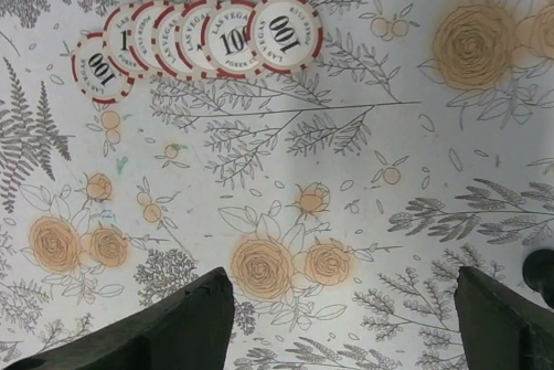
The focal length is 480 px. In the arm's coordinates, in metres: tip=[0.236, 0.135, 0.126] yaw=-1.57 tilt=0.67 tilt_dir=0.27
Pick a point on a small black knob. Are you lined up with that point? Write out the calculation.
Small black knob: pixel (545, 263)
Going straight down, the gripper lands at: (391, 202)
Offset right in the picture: about 0.082 m
Offset up in the picture: about -0.027 m
Picture right, in the arm's axes = (cos(yaw), sin(yaw)) = (cos(-1.57), sin(-1.57)) = (0.001, -1.000)
Picture up, in the arm's axes = (-sin(yaw), cos(yaw)) = (1.000, 0.001)
Move = offset right * picture right + offset up * picture up = 0.082 * (0.001, -1.000) + (-0.027) * (1.000, 0.001) = (-0.027, -0.082) m
Target = tip + move = (0.236, 0.135) + (-0.027, -0.082) = (0.209, 0.053) m
Distance to move = sqrt((-0.027)^2 + (-0.082)^2) = 0.086 m
Lined up (within 0.02 m)? 0.086 >= 0.02, so no
